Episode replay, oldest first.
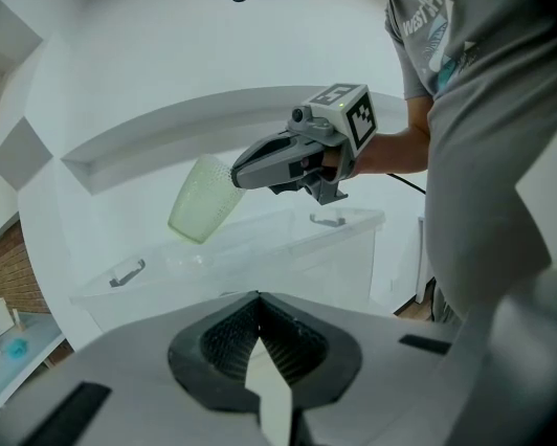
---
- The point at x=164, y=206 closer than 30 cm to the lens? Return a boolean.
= False
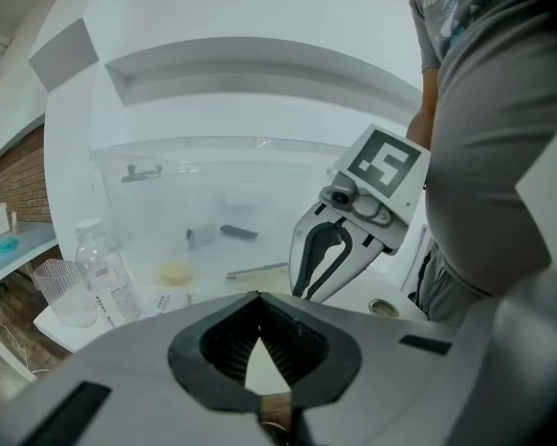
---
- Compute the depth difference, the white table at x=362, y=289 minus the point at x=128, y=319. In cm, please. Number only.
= 19.3
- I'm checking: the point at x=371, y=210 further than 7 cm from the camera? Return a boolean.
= True
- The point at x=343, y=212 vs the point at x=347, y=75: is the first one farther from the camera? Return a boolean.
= False
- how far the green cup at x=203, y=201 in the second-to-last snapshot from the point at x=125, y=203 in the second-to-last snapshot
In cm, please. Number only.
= 62.1
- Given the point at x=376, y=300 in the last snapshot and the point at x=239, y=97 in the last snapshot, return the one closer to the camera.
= point at x=376, y=300 in the last snapshot
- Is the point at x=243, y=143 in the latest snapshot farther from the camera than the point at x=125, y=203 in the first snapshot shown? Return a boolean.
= False
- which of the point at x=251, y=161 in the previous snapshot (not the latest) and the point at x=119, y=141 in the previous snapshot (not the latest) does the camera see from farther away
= point at x=119, y=141 in the previous snapshot (not the latest)
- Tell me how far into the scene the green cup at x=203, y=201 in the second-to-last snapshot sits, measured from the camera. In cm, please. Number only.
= 17.4
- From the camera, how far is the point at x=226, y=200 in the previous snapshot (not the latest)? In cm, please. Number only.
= 17.8
